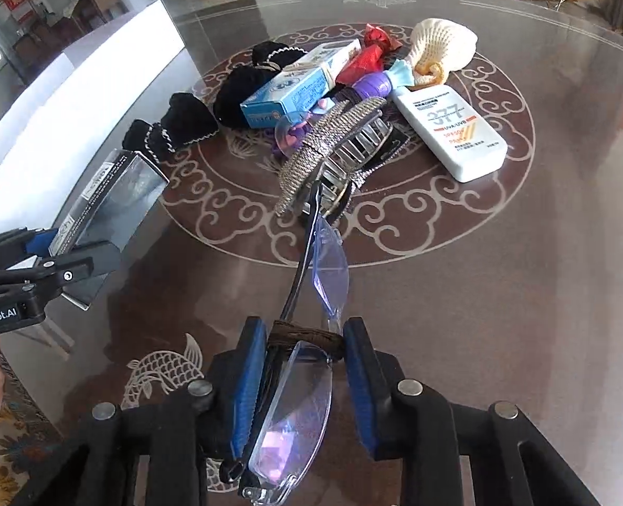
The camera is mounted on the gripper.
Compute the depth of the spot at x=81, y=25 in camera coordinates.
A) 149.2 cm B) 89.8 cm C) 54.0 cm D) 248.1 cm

D)

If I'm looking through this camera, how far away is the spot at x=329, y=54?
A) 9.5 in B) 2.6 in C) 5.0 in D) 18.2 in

A)

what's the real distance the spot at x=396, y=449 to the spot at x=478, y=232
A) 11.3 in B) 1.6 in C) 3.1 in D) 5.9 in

D)

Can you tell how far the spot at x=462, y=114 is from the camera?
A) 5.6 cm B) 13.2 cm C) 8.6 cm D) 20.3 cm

D)

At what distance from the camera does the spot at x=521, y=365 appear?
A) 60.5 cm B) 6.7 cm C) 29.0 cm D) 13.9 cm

D)

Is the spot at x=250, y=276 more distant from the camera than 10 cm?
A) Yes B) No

A)

